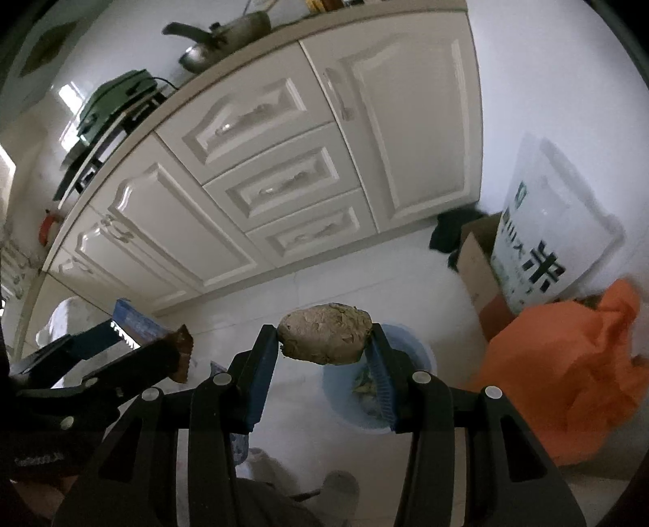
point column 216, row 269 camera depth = 0.94m.
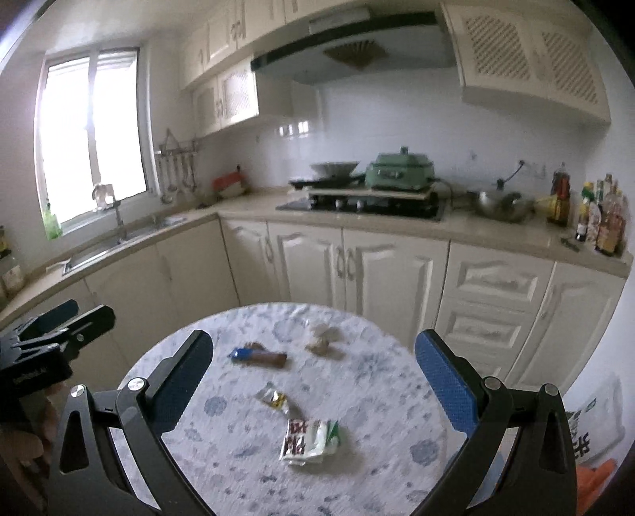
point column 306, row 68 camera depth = 1.01m.
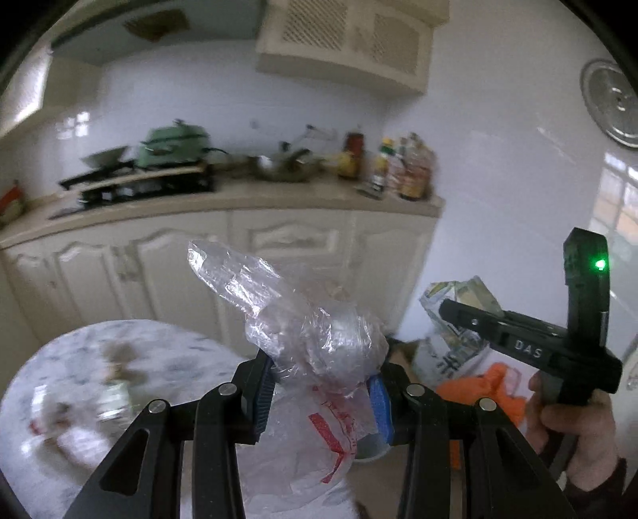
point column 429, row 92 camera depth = 0.84m.
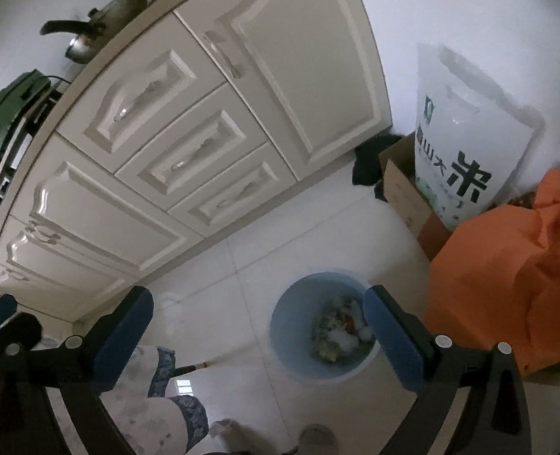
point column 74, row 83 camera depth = 0.36m.
